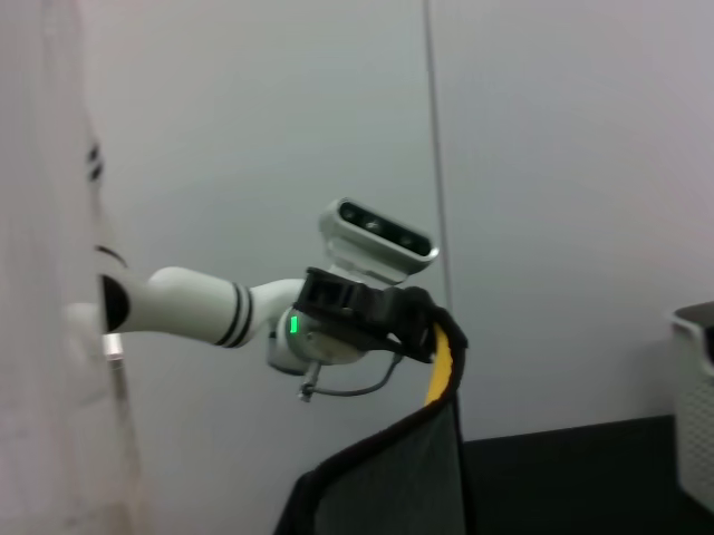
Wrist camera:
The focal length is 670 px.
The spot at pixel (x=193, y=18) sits 72.8 cm from the camera.
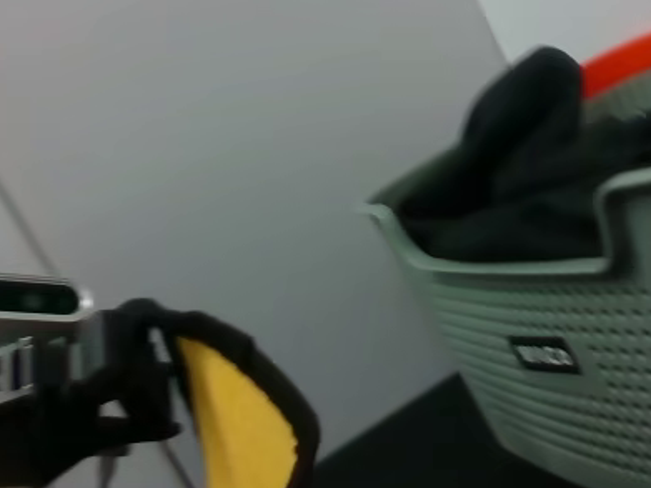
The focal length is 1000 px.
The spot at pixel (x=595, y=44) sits 73.7 cm from the camera.
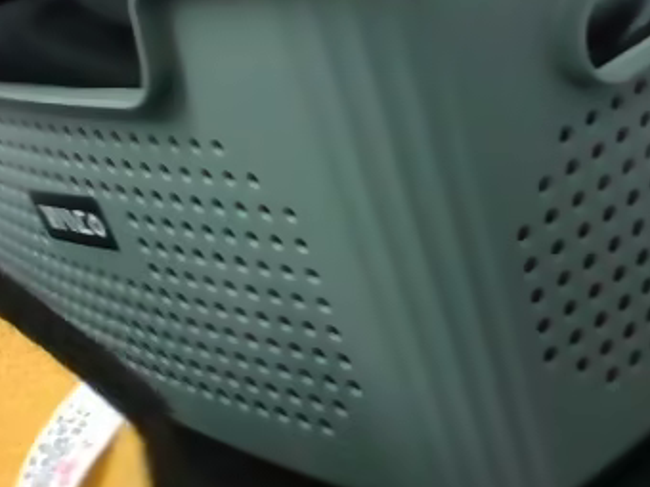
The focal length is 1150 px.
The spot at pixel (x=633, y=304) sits 34.9 cm from the camera.
